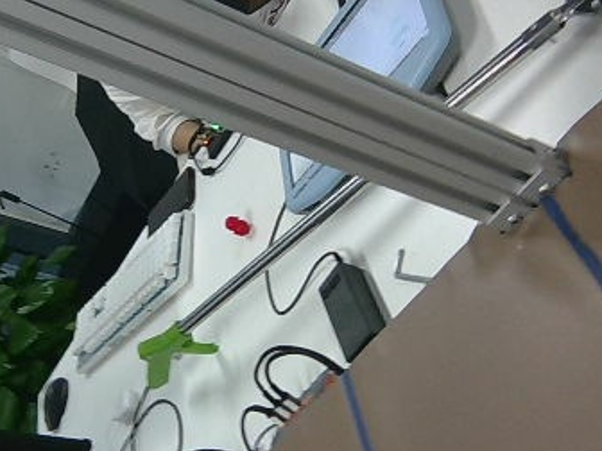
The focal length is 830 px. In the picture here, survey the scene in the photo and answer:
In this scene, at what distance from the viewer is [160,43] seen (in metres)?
0.451

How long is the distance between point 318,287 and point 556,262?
34.9 cm

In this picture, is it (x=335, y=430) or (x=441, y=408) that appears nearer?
(x=441, y=408)

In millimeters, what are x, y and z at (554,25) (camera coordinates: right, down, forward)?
(209, -166, 710)

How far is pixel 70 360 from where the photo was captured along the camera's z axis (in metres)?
1.607

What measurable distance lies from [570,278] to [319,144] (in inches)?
7.42

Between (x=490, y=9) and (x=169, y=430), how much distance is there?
702 millimetres

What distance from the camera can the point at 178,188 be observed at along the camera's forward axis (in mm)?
1352

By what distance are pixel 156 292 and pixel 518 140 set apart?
0.807 meters

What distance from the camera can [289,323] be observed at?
0.965 metres

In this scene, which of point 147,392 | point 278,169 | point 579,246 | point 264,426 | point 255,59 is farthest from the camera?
point 147,392

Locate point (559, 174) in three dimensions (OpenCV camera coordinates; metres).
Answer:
(0.173, -0.034, 0.577)

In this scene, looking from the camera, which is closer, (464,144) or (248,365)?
(464,144)

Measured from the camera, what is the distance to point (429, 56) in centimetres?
82.8

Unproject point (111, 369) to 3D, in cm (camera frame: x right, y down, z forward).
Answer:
(-32.6, 25.0, 141.0)

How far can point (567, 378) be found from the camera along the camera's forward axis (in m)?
0.541

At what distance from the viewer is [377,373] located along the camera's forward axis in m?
0.695

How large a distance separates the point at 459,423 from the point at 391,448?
74 millimetres

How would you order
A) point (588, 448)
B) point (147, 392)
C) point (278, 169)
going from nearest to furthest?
point (588, 448) → point (278, 169) → point (147, 392)

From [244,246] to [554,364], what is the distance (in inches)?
23.99

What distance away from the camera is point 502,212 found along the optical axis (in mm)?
589

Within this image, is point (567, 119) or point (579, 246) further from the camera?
point (567, 119)

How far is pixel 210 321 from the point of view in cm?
114.2
